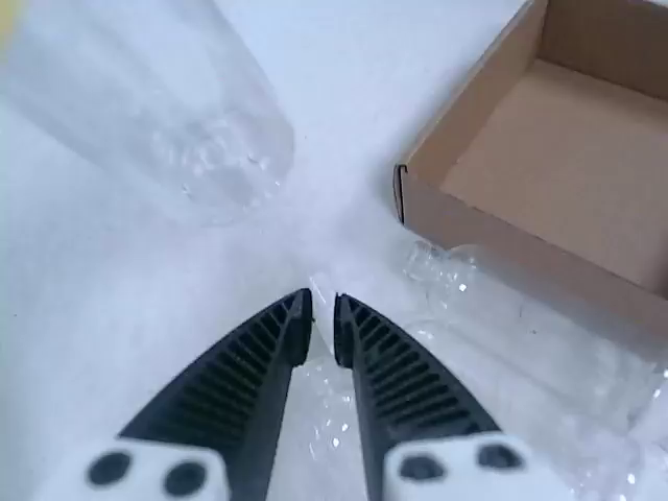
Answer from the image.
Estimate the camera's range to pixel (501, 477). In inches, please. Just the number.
3
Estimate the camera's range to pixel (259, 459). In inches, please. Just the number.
4
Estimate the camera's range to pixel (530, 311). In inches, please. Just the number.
10
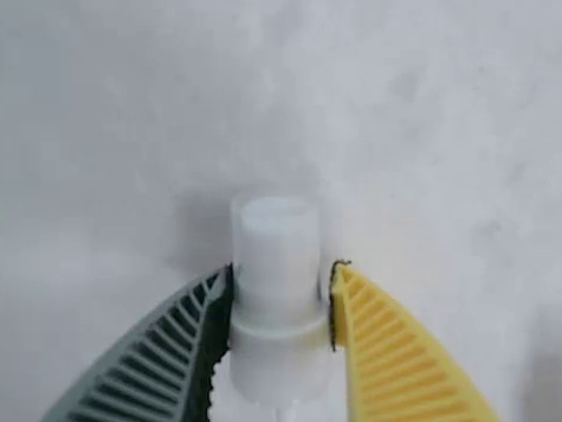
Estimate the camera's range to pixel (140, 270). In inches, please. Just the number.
5
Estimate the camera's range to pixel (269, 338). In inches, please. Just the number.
5
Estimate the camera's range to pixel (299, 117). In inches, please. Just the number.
5
